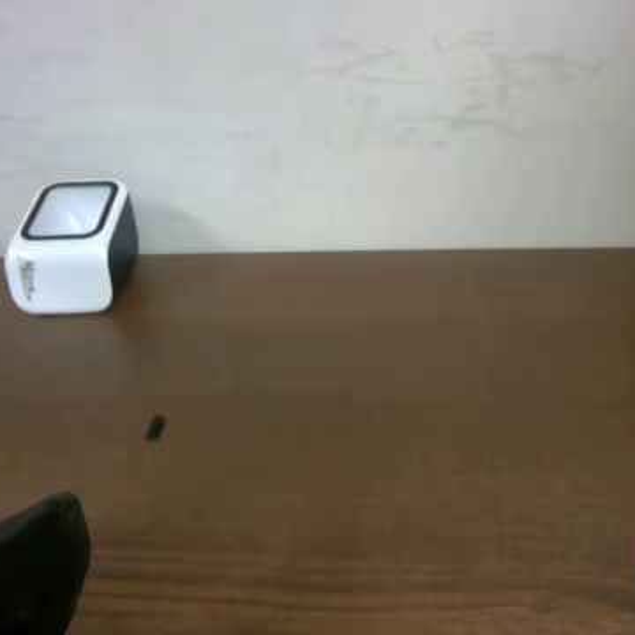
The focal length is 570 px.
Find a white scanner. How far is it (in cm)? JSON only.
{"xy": [69, 247], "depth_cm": 49.3}
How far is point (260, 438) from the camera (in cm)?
36.6
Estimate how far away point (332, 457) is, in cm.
34.9
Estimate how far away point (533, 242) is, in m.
0.62
